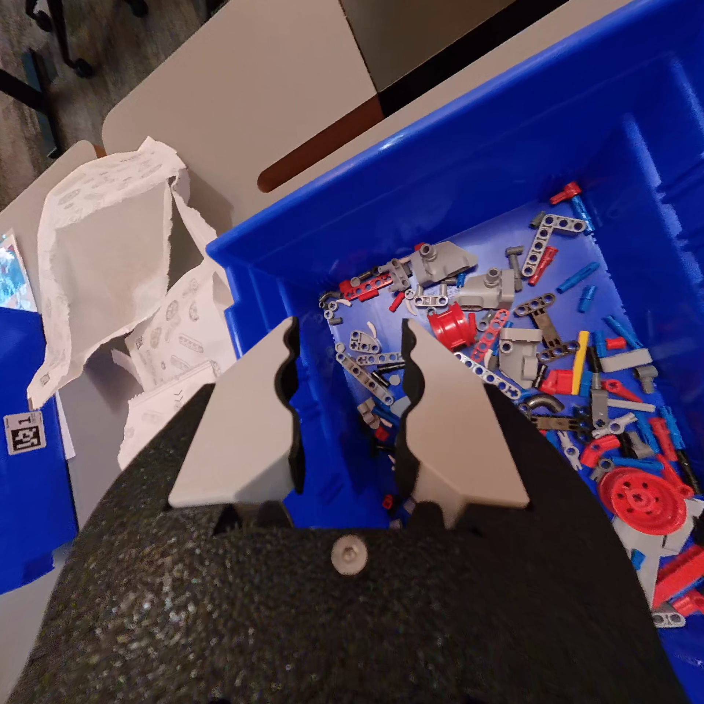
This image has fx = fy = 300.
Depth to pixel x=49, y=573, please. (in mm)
350 mm
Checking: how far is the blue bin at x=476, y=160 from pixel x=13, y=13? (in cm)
288.4 cm
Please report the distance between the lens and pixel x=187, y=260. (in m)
0.282 m
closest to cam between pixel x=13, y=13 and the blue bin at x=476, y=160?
The blue bin at x=476, y=160
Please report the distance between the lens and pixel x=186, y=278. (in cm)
25.3 cm
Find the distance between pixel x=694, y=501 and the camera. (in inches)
6.4 in
